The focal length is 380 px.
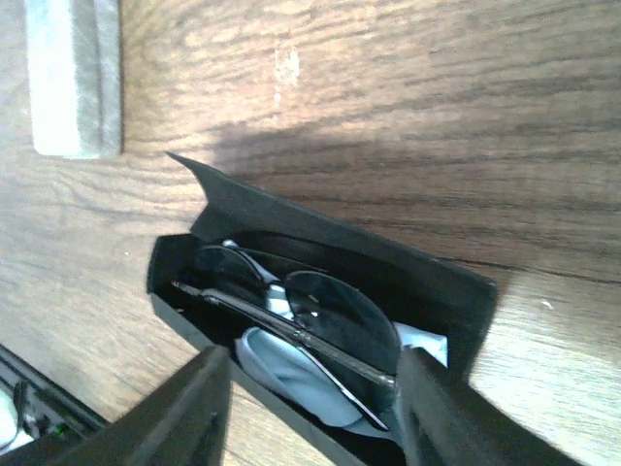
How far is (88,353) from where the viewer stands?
0.336 m

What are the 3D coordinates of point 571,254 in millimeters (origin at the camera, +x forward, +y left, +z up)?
(121, -85, -7)

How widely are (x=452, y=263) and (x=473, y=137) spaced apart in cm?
4.6

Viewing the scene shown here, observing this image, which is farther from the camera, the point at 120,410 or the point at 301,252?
the point at 120,410

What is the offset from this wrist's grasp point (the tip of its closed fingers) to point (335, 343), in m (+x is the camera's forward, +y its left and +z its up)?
(0.052, -0.009, -0.008)

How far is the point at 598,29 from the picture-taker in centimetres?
11.2

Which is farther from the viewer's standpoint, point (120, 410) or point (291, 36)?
point (120, 410)

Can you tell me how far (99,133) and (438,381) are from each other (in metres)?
0.263

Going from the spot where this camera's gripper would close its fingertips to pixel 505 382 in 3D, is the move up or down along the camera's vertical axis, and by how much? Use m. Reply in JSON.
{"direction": "down", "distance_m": 0.020}

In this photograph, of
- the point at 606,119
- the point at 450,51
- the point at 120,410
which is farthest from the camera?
the point at 120,410

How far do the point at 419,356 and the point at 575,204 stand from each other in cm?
7.7

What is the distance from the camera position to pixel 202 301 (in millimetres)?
198

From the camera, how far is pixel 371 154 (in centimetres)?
15.9

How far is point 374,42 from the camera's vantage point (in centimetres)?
15.3

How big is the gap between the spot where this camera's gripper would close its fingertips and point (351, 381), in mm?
55

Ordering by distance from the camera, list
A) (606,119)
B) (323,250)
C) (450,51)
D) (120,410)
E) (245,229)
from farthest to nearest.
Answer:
(120,410) → (245,229) → (323,250) → (450,51) → (606,119)

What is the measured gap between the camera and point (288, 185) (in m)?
0.186

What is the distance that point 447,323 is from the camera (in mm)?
138

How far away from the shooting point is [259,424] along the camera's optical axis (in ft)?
0.701

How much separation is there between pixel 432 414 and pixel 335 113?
127mm

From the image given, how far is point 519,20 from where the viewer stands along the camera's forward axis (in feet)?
0.404

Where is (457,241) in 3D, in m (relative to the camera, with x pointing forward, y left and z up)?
(0.141, -0.056, -0.003)

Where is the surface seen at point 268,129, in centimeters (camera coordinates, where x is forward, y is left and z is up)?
(19.0, 2.0, 5.2)

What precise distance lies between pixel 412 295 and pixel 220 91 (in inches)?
5.86

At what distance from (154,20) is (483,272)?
0.240 meters

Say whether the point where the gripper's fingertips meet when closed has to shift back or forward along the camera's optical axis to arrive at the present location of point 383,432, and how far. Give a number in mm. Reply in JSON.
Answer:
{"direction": "forward", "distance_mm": 42}

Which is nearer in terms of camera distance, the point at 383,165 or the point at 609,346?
the point at 609,346
